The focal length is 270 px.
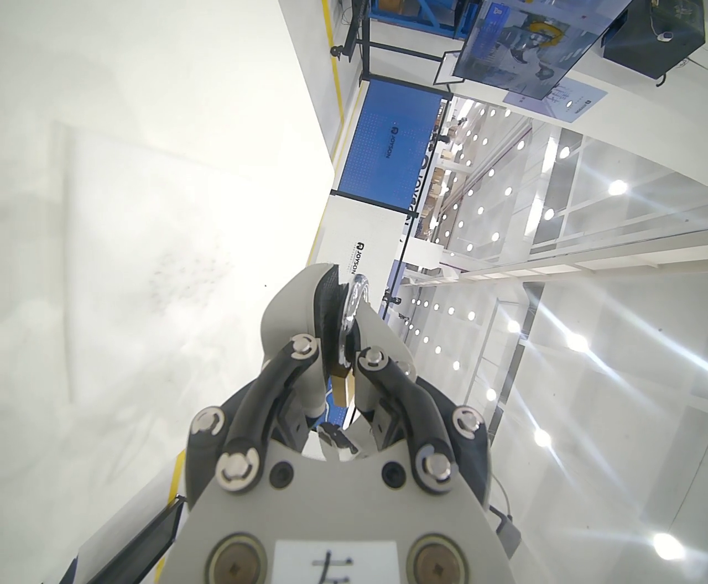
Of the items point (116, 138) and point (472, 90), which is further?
point (472, 90)

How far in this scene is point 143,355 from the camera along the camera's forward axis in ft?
0.822

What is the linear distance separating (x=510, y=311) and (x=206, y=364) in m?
7.408

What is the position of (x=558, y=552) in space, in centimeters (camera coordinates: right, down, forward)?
(415.3, 502.5, 449.2)

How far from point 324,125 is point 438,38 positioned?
1434 millimetres

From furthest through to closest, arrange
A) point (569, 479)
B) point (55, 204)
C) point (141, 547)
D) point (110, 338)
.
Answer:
1. point (569, 479)
2. point (141, 547)
3. point (110, 338)
4. point (55, 204)

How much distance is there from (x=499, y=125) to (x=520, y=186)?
153.6 centimetres

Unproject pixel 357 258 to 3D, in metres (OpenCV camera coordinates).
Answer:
(0.168, -0.432, 3.354)

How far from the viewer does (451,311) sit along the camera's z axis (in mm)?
7755

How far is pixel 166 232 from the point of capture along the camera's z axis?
226 mm

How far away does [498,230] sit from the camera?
6.819m

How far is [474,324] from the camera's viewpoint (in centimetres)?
704.4

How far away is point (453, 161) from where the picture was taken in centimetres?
735.6

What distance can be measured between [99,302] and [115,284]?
0.017 meters

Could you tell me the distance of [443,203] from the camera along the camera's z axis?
26.239 feet

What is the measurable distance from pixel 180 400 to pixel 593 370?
23.460 feet

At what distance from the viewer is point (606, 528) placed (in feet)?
13.218

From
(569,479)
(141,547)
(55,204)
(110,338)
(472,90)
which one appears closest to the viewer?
(55,204)

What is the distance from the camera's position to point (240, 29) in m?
0.220

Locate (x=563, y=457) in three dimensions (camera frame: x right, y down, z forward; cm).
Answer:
(454.6, 341.0, 511.5)

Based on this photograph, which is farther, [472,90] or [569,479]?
[569,479]

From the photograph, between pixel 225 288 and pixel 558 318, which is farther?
pixel 558 318

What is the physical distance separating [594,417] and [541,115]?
552.7cm
